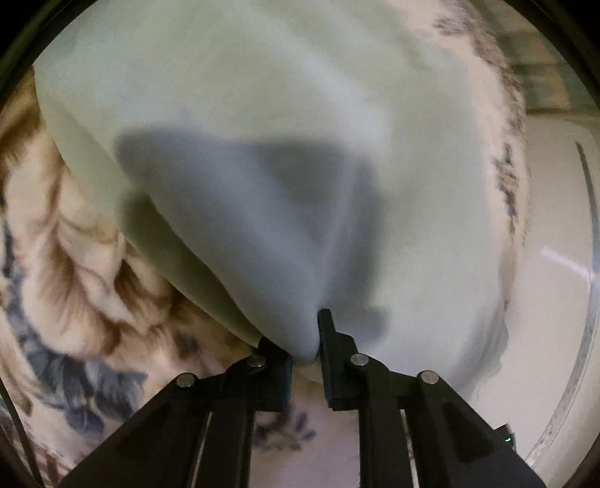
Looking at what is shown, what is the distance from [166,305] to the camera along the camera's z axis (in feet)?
0.33

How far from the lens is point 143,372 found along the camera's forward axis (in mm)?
97

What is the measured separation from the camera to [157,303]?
99 millimetres

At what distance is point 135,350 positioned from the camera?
96mm

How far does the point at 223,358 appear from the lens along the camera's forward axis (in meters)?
0.11

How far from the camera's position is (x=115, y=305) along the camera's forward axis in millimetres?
89

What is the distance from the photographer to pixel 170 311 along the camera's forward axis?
0.335 feet

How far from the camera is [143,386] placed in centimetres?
9.8

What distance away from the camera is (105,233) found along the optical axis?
3.21 inches

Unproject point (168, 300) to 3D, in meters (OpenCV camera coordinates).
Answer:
(-0.068, 0.024, 0.101)
